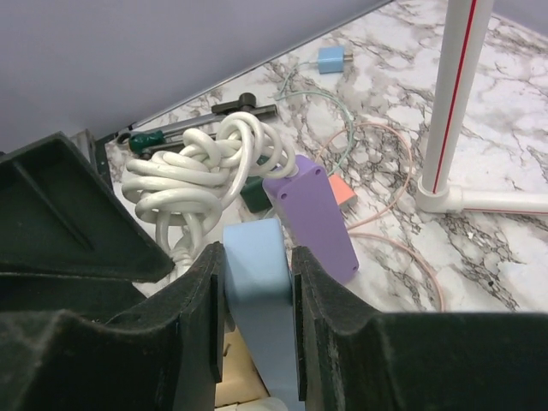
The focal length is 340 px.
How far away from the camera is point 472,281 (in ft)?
1.17

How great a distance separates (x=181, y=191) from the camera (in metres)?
0.18

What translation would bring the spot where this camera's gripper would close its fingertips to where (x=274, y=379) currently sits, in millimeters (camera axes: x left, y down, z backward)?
(-5, 73, -31)

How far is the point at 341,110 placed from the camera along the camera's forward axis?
52.9 centimetres

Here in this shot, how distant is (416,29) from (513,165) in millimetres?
321

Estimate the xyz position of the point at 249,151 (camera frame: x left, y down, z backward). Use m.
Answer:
(0.017, -0.035, -0.212)

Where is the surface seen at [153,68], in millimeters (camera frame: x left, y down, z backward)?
(228, -258, -620)

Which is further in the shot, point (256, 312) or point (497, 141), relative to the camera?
point (497, 141)

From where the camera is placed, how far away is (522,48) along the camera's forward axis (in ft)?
1.68

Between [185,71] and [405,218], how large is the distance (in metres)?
0.50

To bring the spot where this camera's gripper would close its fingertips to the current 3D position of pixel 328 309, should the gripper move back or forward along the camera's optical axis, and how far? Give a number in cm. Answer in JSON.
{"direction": "back", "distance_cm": 7.3}

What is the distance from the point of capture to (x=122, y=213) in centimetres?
16.1

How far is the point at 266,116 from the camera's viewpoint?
1.779 feet

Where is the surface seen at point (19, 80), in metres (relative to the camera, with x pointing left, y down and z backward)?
(0.425, -0.209, -0.549)

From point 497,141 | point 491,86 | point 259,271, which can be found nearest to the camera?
point 259,271

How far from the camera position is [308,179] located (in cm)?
28.2

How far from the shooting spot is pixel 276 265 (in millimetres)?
138

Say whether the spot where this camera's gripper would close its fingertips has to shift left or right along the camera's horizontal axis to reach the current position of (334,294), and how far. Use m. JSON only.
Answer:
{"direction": "right", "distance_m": 0.021}

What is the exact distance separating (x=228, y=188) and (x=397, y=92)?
1.368 feet

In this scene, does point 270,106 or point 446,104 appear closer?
point 446,104

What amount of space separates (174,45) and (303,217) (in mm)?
480

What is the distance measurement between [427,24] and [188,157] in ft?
1.93

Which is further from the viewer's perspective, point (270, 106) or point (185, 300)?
point (270, 106)

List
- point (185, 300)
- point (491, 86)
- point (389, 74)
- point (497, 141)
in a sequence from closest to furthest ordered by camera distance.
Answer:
point (185, 300)
point (497, 141)
point (491, 86)
point (389, 74)

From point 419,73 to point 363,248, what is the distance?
1.051 ft

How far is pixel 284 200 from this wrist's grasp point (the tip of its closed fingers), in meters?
0.13

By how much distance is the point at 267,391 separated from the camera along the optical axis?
18.6cm
